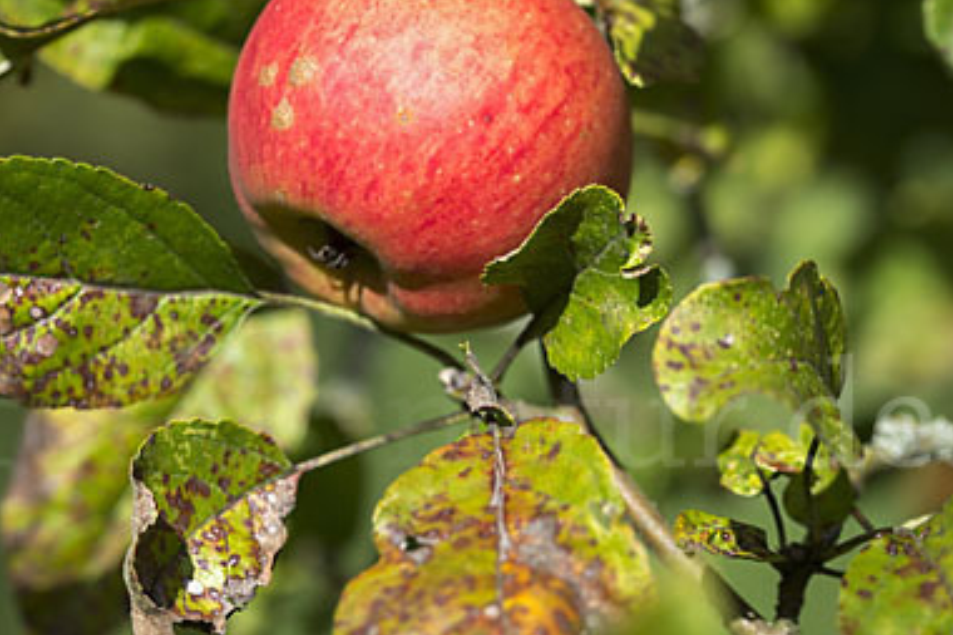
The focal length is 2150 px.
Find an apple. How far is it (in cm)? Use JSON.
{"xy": [417, 126], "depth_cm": 33.9}
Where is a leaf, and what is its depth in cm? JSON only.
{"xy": [18, 282], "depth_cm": 35.5}
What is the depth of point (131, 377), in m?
0.366
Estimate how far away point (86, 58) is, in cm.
41.1
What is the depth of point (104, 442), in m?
0.450
